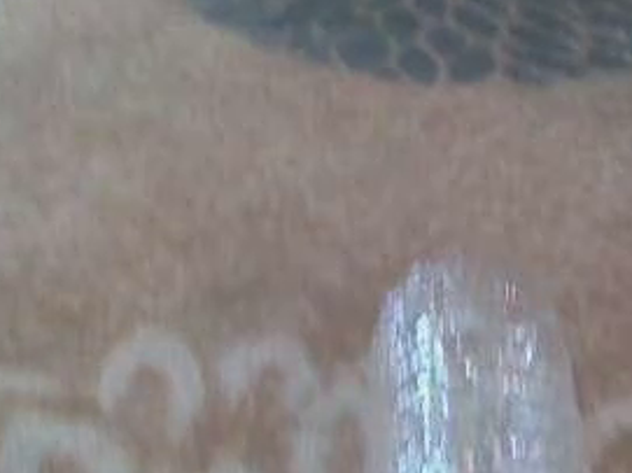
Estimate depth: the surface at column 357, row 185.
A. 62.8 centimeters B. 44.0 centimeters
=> B.
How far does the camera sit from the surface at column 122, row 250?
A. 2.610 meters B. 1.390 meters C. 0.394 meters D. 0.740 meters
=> C.
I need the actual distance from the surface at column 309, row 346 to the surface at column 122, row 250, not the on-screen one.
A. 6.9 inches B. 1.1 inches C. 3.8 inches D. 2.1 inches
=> C.
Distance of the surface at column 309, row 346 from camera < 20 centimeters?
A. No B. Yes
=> A.
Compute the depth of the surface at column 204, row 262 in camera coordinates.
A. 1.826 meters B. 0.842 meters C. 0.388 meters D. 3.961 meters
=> C.
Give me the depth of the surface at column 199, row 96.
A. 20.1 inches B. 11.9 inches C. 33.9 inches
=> A.
